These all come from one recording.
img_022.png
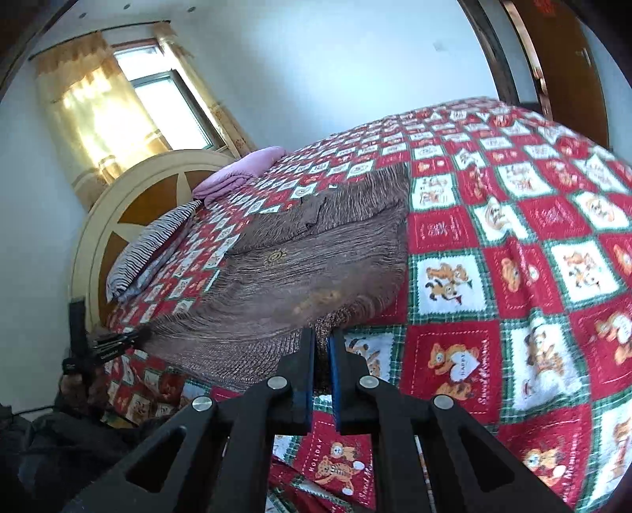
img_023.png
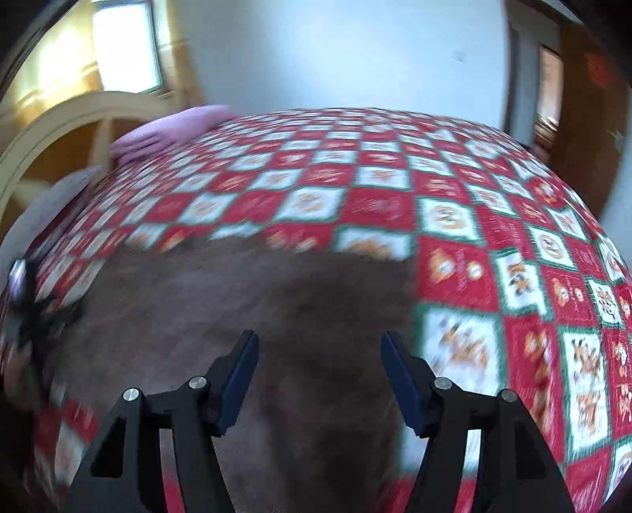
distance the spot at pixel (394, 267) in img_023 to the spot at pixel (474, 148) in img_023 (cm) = 55
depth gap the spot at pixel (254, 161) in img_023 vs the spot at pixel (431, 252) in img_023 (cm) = 26
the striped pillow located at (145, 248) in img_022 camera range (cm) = 83
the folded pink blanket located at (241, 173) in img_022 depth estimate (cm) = 126
